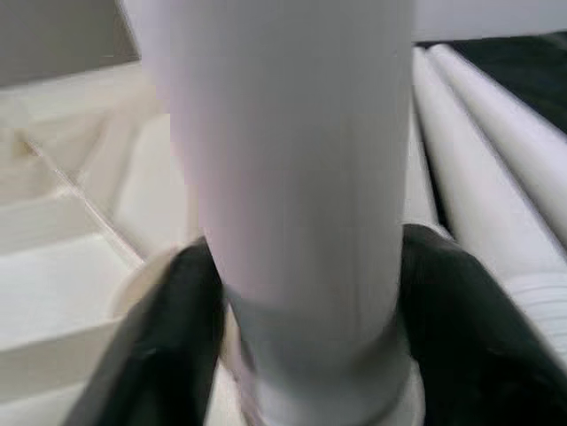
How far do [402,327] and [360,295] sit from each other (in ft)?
0.06

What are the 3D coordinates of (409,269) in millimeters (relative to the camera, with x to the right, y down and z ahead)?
(25, 12, 71)

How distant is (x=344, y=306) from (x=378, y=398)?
0.091ft

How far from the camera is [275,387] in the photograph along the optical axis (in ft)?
0.25

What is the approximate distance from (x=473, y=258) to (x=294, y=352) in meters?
0.04

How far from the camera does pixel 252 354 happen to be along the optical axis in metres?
0.07

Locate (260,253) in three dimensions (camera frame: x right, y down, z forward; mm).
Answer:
(-3, 7, 58)

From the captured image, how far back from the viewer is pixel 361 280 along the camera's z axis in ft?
0.20

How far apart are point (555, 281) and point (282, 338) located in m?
0.09

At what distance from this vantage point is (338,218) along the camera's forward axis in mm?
55

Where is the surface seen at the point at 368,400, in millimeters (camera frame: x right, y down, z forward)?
(18, 40, 75)

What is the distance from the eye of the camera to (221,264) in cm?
6.7

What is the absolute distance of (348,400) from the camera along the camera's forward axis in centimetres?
7.4

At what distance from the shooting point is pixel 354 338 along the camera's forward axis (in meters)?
0.07

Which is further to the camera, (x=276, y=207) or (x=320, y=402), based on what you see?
(x=320, y=402)

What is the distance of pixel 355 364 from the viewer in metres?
0.07

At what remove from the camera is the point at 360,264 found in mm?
60

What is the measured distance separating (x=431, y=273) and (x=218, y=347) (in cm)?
4.3

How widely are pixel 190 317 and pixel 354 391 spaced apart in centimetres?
3.8
